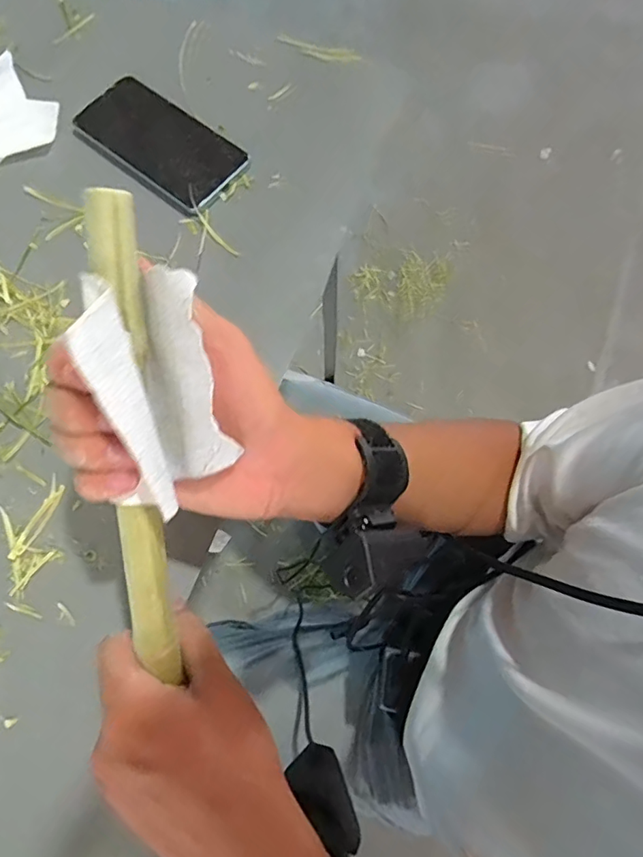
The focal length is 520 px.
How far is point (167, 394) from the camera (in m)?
0.217
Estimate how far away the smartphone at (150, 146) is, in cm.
46.1
